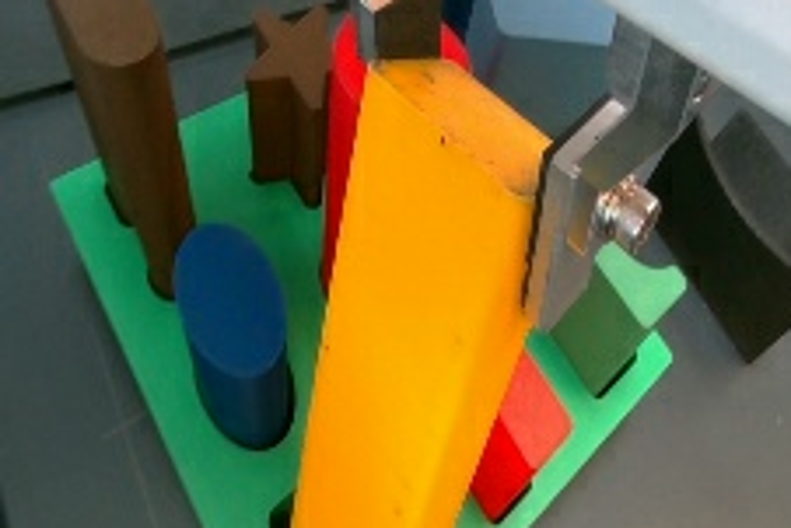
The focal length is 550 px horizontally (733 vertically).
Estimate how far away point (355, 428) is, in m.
0.163
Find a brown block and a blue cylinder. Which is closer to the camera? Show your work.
Brown block: at (288, 82), depth ≈ 26.1 cm
Blue cylinder: at (232, 305), depth ≈ 20.4 cm
Compare the depths: 20.4 < 26.1
Answer: blue cylinder
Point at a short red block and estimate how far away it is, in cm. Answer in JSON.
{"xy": [530, 424], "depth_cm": 21.9}
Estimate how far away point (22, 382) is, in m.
0.269
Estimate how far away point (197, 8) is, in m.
0.366
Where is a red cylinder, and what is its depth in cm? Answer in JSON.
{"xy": [344, 57], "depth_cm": 19.5}
